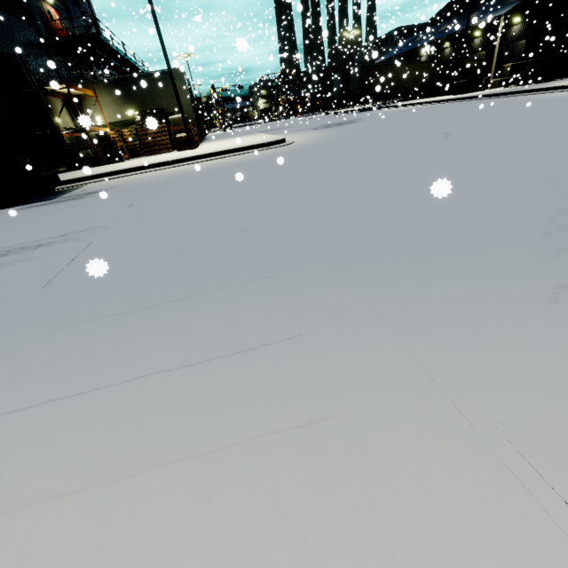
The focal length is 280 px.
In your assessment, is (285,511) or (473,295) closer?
(285,511)

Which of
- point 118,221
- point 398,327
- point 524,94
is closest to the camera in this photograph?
point 398,327

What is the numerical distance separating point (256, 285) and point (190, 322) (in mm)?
615

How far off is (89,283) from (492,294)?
11.8 feet

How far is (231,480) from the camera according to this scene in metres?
1.13

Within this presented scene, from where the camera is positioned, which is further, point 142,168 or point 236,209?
point 142,168

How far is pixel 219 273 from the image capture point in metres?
2.70

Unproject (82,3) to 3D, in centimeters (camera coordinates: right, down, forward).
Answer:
(-1942, -2701, 2731)

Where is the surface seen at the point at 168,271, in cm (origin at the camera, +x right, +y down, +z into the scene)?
(-120, -13, 294)

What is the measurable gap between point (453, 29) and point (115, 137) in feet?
119

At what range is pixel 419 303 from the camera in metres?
1.88

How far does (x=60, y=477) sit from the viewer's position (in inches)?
48.7

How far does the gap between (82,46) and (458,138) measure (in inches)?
1145

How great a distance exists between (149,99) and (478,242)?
2567cm

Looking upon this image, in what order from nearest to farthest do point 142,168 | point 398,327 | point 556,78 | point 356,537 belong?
point 356,537 → point 398,327 → point 142,168 → point 556,78

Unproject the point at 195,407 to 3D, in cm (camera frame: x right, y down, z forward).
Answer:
(-45, 63, 146)

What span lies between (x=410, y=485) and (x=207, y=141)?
25.6m

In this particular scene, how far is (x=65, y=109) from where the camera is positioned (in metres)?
19.2

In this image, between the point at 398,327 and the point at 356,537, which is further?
the point at 398,327

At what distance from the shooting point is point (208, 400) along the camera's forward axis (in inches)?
58.2

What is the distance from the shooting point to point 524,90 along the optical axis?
669 inches

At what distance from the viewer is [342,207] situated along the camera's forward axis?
3.90 m

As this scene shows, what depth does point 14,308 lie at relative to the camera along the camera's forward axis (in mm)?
2740
